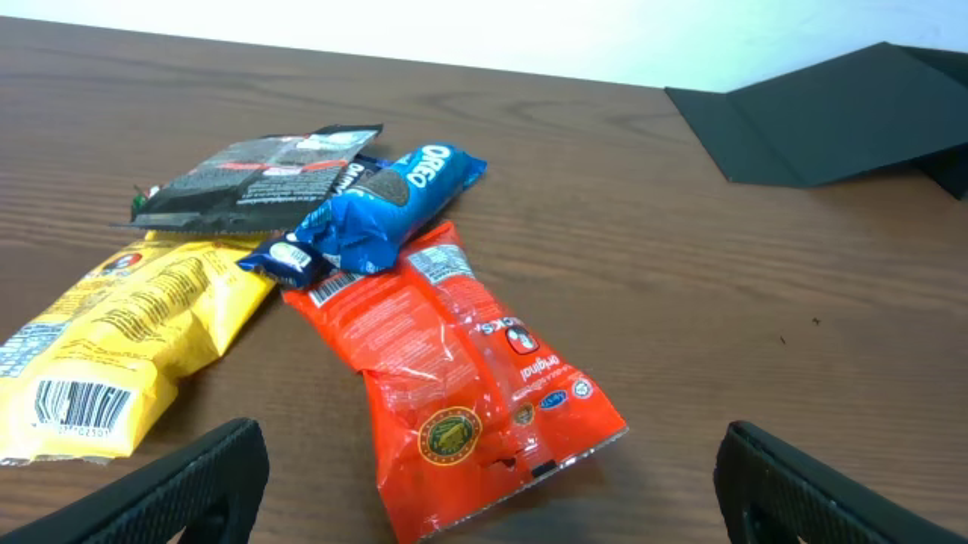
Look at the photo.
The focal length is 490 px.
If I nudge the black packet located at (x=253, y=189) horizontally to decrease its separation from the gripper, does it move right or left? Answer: right
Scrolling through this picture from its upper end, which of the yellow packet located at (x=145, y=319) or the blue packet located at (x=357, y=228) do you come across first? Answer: the blue packet
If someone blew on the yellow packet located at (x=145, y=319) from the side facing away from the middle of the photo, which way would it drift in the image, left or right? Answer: right
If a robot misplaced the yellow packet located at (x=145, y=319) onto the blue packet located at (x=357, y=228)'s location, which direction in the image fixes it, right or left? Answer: left
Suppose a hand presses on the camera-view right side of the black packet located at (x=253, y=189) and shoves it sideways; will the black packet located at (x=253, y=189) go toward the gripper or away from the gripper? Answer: away from the gripper
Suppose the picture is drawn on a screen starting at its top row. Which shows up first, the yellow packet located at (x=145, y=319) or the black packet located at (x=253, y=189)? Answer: the black packet
